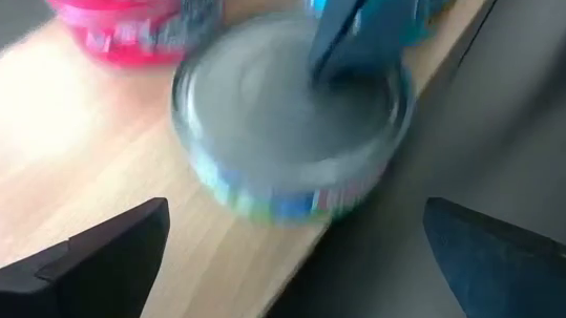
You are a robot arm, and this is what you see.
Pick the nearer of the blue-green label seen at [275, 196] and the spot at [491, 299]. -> The spot at [491, 299] is closer to the camera.
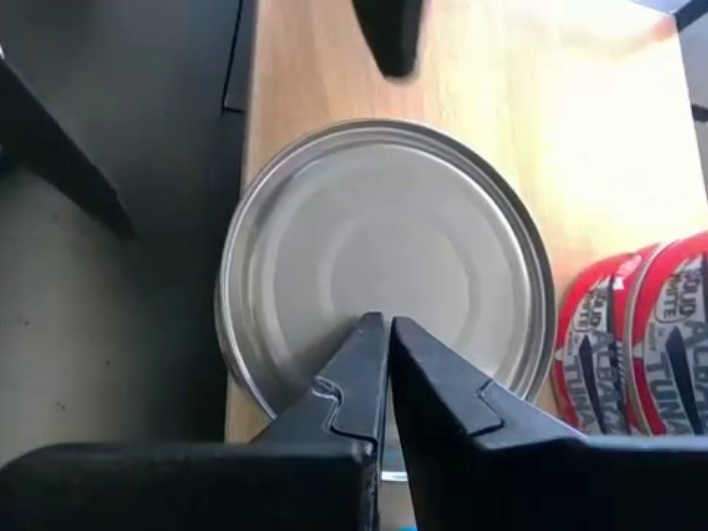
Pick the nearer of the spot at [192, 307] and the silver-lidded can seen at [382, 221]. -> The silver-lidded can seen at [382, 221] is closer to the camera.
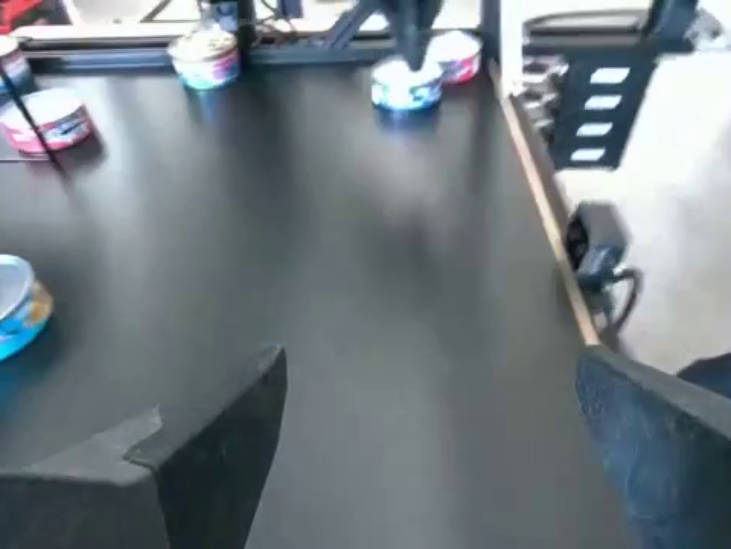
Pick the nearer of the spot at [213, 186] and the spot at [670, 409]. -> The spot at [670, 409] is closer to the camera.
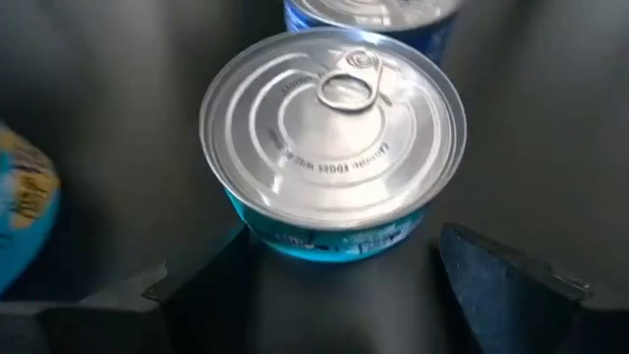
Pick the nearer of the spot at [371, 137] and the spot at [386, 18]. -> The spot at [371, 137] is closer to the camera.
